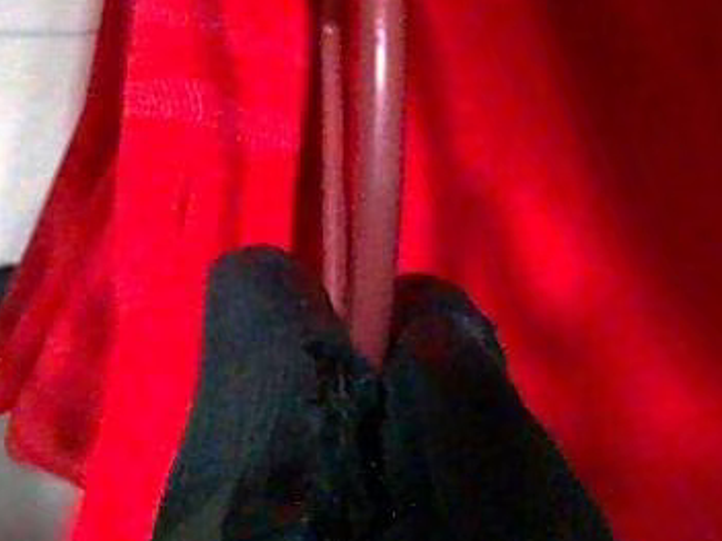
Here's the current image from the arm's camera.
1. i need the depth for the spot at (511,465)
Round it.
0.06 m
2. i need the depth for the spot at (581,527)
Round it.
0.06 m
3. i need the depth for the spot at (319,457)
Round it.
0.06 m
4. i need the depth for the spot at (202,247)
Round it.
0.13 m
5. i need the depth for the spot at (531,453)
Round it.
0.07 m
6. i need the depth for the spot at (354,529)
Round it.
0.06 m
